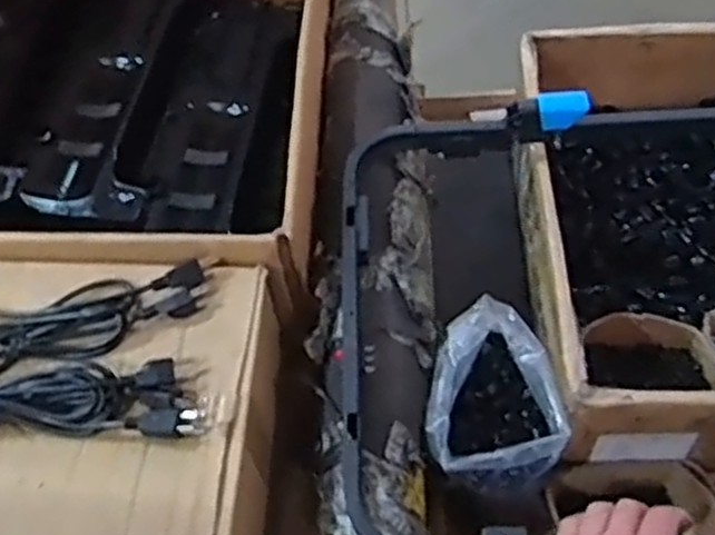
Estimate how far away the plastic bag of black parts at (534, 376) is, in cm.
87.8
